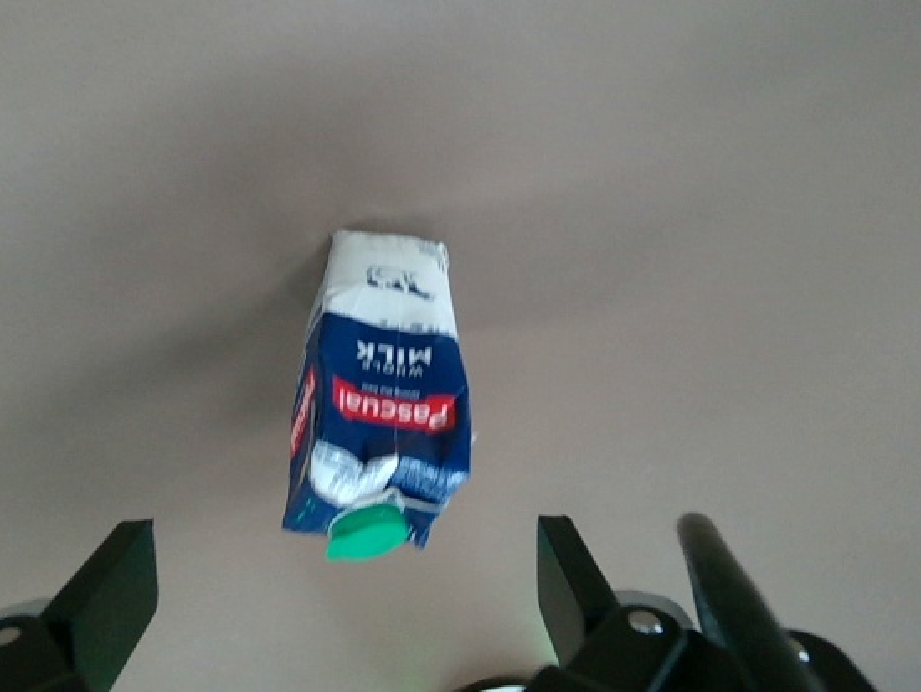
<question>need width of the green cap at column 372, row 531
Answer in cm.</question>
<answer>3.1 centimetres</answer>
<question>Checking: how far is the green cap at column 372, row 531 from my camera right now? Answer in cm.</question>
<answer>26.2 centimetres</answer>
